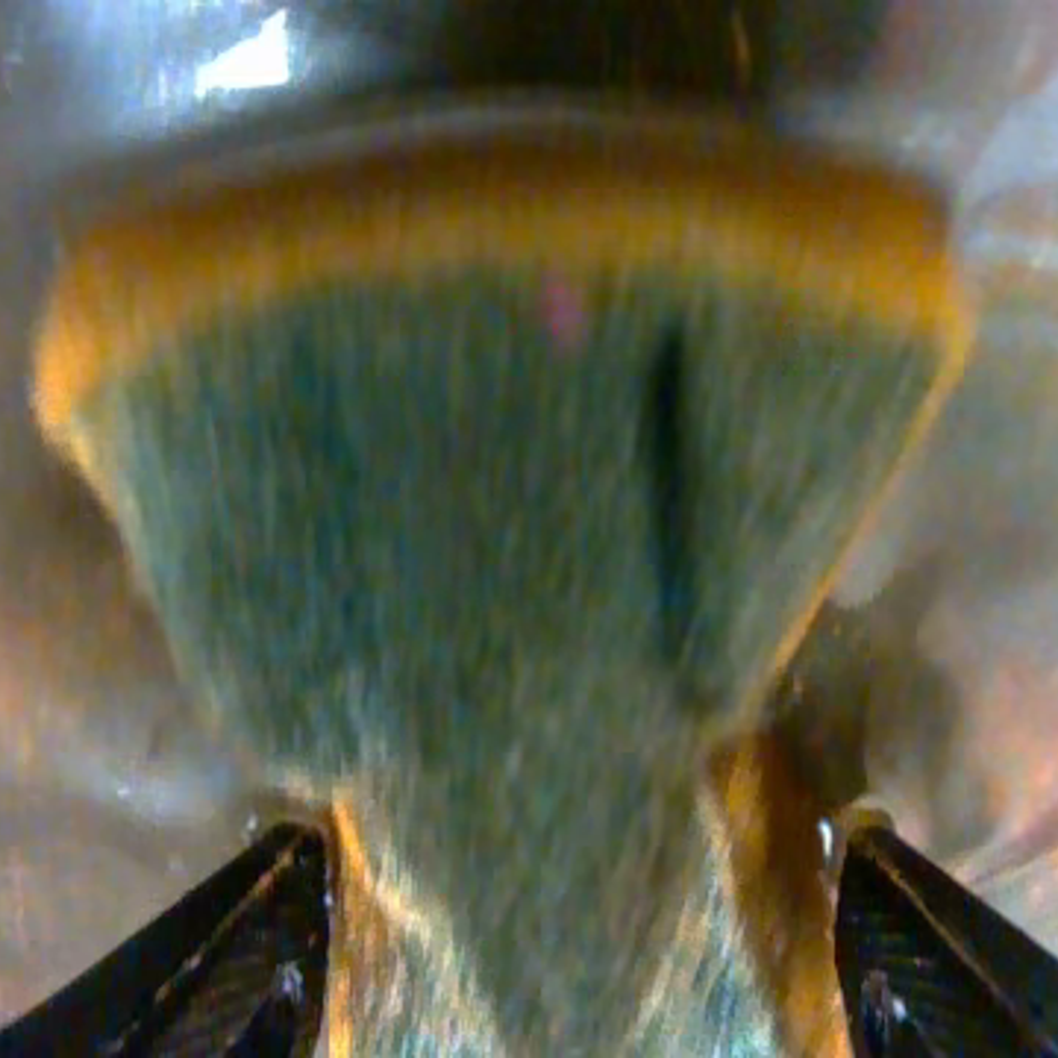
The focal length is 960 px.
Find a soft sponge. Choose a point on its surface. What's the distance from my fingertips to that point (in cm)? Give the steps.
Where the fingertips would meet: at (577, 875), depth ≈ 9.5 cm
Soft sponge: at (501, 442), depth ≈ 7.0 cm
Forward = object depth − fingertip depth = 7.0 − 9.5 = -2.5 cm
Right of the fingertips ≈ -0.6 cm
Down from the fingertips ≈ -4.1 cm
Distance = √(forward² + right² + down²) = √((-2.5)² + (-0.6)² + (-4.1)²) = 4.8 cm
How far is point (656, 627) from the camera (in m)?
0.078
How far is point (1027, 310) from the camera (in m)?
0.075
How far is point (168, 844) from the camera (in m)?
0.098
